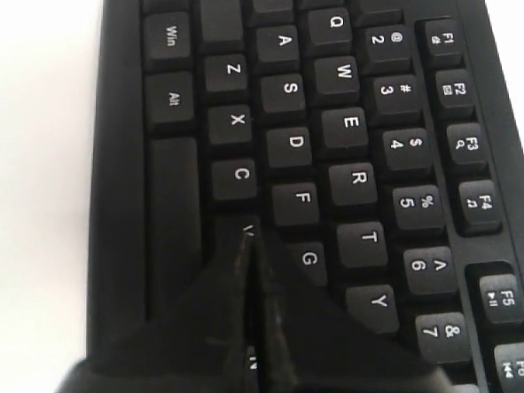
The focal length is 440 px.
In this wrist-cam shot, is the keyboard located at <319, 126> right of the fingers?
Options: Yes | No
Yes
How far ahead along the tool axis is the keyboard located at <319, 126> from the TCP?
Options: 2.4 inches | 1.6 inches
1.6 inches
